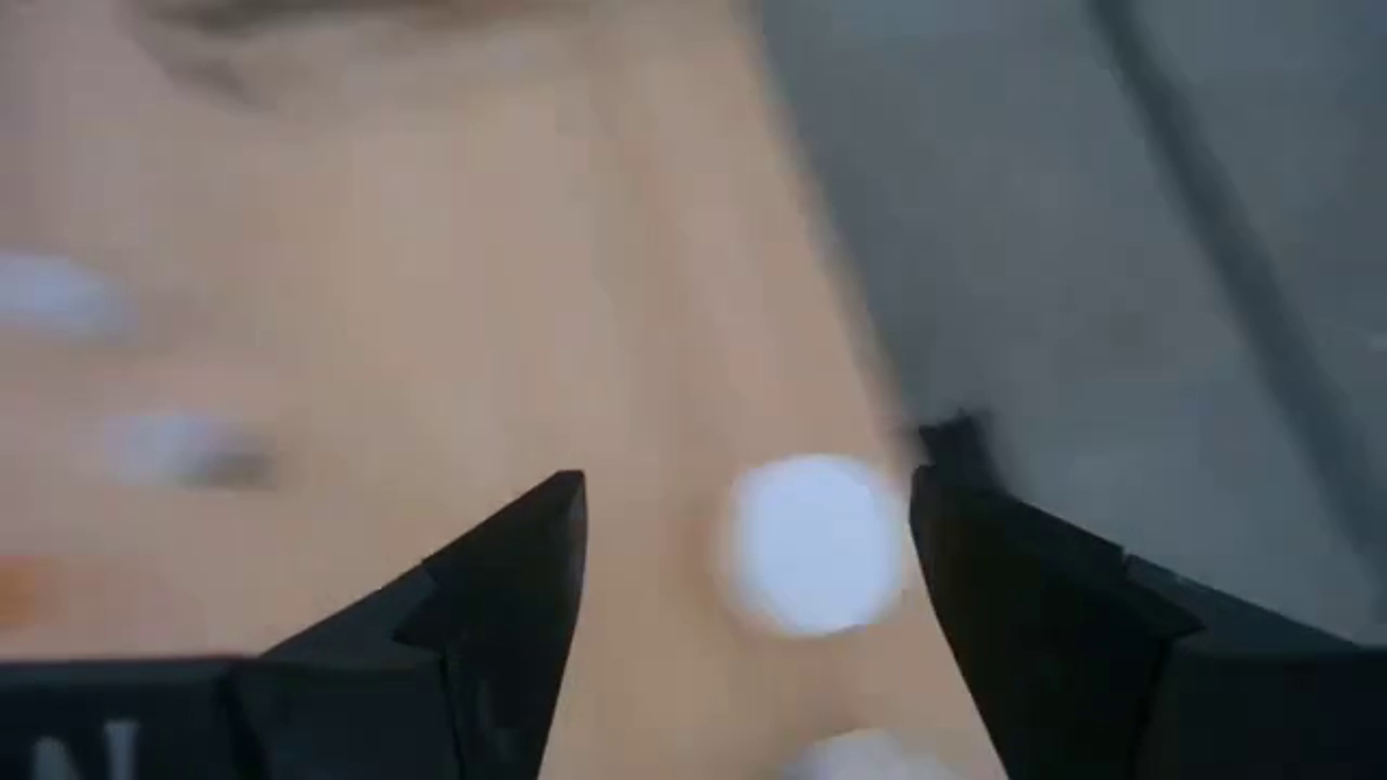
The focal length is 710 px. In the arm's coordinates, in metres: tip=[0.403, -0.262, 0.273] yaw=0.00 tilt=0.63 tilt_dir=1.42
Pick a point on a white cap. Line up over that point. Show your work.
White cap: pixel (813, 540)
Where the gripper would land: (679, 551)
Error right in the picture: about 0.027 m
Error up in the picture: about 0.000 m
Picture right, in the arm's axes = (cos(yaw), sin(yaw)) = (cos(0.00), sin(0.00)) = (1.000, 0.000)
Picture up, in the arm's axes = (-sin(yaw), cos(yaw)) = (0.000, 1.000)
Move = error right * picture right + error up * picture up = 0.027 * (1.000, 0.000) + 0.000 * (0.000, 1.000) = (0.027, 0.000) m
Target = tip + move = (0.403, -0.262) + (0.027, 0.000) = (0.430, -0.262) m
Distance to move = sqrt(0.027^2 + 0.000^2) = 0.027 m
Lined up already (within 0.02 m)? 0.027 >= 0.02, so no
